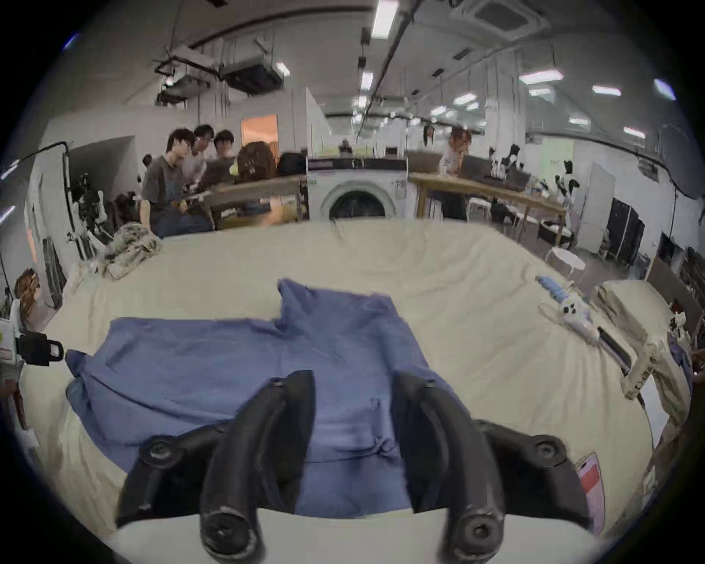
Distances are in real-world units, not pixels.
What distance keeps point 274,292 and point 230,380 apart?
0.659 feet

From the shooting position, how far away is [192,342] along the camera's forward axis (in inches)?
10.17

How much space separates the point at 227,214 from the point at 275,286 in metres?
1.651

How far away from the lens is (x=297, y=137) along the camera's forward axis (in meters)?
4.654

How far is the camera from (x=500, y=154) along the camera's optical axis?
4.031 m

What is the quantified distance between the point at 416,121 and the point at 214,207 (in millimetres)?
7619

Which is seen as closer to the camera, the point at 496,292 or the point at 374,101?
the point at 496,292

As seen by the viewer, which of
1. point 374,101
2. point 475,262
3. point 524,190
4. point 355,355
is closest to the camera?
point 355,355

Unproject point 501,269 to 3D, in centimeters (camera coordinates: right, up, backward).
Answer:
(40.1, 3.5, -47.2)

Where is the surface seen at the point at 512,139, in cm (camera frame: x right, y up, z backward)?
(438.5, 391.5, -370.8)

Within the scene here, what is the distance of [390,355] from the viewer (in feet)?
0.801

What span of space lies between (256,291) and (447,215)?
73.21 inches

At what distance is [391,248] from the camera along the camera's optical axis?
1.846 feet

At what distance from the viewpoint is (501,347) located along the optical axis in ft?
0.860

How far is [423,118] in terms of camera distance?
5.750m

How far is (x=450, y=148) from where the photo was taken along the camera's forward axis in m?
1.581

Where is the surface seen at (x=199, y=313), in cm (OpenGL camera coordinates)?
(-29.1, -6.0, -32.8)

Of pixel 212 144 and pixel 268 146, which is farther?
pixel 212 144

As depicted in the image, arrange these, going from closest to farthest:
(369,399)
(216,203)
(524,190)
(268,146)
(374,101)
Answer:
(369,399) → (268,146) → (216,203) → (524,190) → (374,101)

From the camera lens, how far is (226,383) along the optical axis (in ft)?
0.689

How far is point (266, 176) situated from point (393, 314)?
3.817 ft

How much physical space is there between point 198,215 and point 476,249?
5.689ft

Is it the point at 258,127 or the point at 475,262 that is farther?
the point at 258,127
